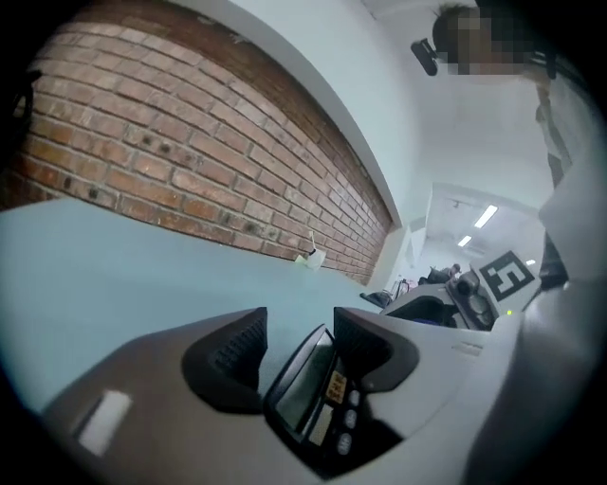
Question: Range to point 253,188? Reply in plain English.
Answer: Looking through the camera, point 253,188 is about 46.6 centimetres away.

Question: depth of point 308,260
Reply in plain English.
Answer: From the viewpoint of this photo, point 308,260 is 67.7 centimetres away.

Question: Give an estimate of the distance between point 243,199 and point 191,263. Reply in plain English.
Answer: The distance from point 243,199 to point 191,263 is 27.6 centimetres.

